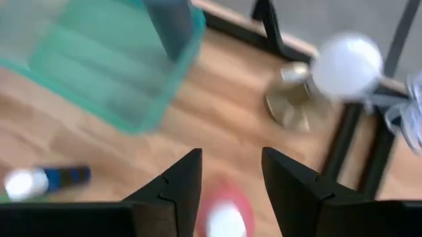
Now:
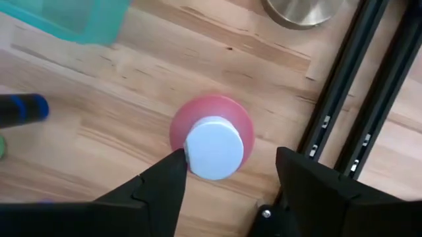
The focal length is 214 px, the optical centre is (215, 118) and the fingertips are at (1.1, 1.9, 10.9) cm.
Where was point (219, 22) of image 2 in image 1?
[232, 122]
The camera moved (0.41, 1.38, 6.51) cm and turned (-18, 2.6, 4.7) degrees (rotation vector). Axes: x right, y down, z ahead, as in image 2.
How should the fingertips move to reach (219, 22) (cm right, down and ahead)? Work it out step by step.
In image 1: (232, 122)
Lens distortion: small
With the camera's turn undone = (232, 122) rotated by (18, -2.6, -4.7) degrees = (220, 52)
Shift in y = 52 − 22 = 30 px
Pixels from centre = 52 − 118 = -66 px
Depth = (focal length × move down − pixels from centre × move ahead) ÷ shift = (214 × 1.38 − (-66) × 6.51) ÷ 30 = (295.32 − (-429.66)) ÷ 30 = 724.98 ÷ 30 = 24.2 cm
Right of the camera ≈ 0.4 cm
Down from the camera ≈ -11.0 cm
From the fingertips = (right, down, depth) − fingertips = (0.4, -11.0, 24.2) − (1.1, 1.9, 10.9) = (-0.7, -12.9, 13.3) cm
Between the fingers? no
